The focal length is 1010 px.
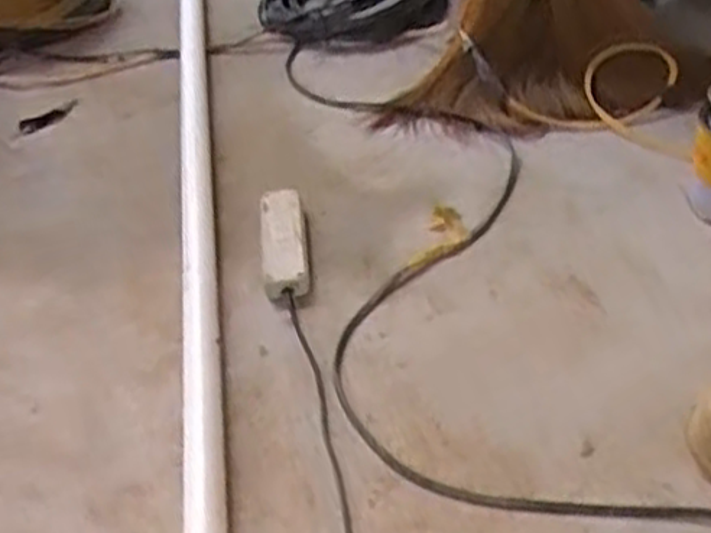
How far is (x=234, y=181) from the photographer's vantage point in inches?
44.83

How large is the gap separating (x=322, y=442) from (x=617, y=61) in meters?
0.627

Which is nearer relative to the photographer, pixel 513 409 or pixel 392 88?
pixel 513 409

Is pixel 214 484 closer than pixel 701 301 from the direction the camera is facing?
Yes

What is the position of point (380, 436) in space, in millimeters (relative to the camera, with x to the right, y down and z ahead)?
(21, 139, 825)

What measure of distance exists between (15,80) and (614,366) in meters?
0.893

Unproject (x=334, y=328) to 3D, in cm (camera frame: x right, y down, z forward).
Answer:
(-1.9, 5.7, 92.1)

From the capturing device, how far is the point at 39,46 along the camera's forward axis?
138.6 centimetres

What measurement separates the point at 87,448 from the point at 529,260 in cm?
44.4

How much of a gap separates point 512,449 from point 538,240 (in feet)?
0.885

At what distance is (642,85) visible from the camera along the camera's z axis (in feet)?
3.903

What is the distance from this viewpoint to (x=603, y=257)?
3.154ft

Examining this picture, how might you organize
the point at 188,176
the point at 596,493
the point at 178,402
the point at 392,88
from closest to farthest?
the point at 596,493
the point at 178,402
the point at 188,176
the point at 392,88

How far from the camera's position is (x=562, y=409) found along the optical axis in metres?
0.821

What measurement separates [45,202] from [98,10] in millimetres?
427

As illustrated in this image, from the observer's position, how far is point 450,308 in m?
0.935

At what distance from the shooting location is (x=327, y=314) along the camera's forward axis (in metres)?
0.933

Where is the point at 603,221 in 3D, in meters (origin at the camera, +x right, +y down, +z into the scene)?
(0.245, -0.044, 1.002)

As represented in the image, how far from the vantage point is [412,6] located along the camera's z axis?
1.385 metres

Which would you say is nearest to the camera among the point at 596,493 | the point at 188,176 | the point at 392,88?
the point at 596,493

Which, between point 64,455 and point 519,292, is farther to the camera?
point 519,292

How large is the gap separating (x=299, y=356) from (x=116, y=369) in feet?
0.549

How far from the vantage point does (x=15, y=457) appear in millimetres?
822
